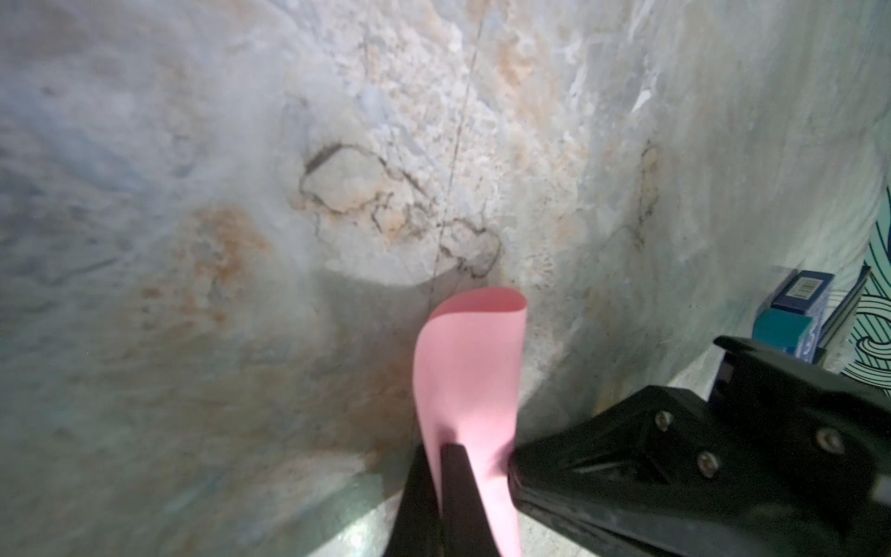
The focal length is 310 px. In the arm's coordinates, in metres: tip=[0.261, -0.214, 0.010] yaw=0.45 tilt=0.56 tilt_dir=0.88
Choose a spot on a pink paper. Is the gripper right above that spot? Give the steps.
Pink paper: at (468, 351)
Going straight down, the gripper lands at: (433, 450)
Error right in the image ≈ 0.011 m
Error up in the image ≈ 0.030 m
Image right, in the arm's axes = (cos(yaw), sin(yaw)) = (cos(0.45), sin(0.45)) = (0.900, 0.435)
Image up, in the arm's axes = (-sin(yaw), cos(yaw)) = (-0.435, 0.900)
Move = error right × image right + error up × image up = 0.011 × (0.900, 0.435) + 0.030 × (-0.435, 0.900) = (-0.003, 0.032) m
Target = tip + move = (0.261, -0.214) + (-0.003, 0.032) = (0.258, -0.182) m
Length of the move = √((-0.003)² + 0.032²) = 0.032 m
Lined up (within 0.02 m)? 0.032 ≥ 0.02, so no
